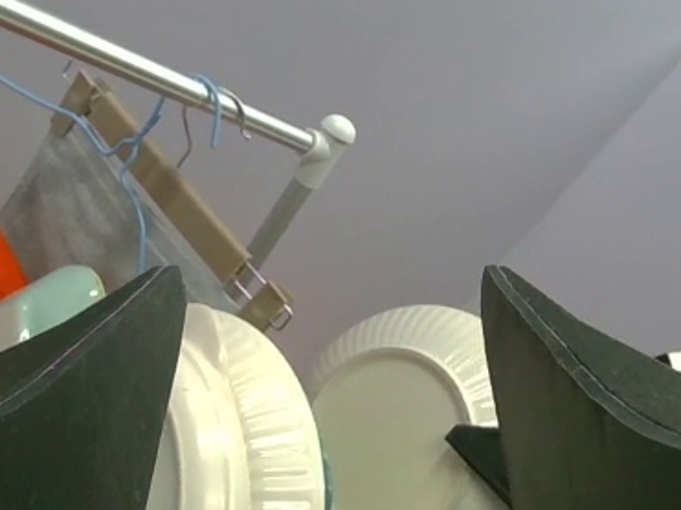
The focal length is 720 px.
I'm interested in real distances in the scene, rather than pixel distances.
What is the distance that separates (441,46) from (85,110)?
0.431 meters

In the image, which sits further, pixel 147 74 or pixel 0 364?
pixel 147 74

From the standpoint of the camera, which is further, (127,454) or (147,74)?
(147,74)

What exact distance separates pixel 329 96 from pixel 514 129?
290 millimetres

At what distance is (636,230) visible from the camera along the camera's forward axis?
98.7cm

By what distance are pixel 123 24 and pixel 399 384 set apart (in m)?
0.433

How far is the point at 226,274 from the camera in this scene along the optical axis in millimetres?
516

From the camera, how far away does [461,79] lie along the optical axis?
0.867m

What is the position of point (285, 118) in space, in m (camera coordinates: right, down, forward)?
(-0.062, -0.155, 0.804)

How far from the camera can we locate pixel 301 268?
0.962 meters

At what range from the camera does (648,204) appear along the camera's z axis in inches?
38.67

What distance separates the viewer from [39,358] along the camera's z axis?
0.325 ft

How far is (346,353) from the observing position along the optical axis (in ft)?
1.669

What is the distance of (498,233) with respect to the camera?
1084 mm

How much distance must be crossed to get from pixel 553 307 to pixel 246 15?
653 mm

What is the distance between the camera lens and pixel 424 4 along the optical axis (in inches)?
30.68

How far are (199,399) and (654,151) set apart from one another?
87.4cm

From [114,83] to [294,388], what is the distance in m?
0.468

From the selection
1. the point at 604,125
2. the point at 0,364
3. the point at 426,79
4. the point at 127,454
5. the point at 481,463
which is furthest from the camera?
the point at 604,125

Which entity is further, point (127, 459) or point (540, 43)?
point (540, 43)

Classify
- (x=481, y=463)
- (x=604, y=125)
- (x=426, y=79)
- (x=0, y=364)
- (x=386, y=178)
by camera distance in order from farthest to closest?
1. (x=604, y=125)
2. (x=386, y=178)
3. (x=426, y=79)
4. (x=481, y=463)
5. (x=0, y=364)

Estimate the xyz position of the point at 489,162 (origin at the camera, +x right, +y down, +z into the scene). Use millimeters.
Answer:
(205, -128, 979)

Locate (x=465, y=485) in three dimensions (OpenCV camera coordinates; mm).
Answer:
(74, 135, 433)
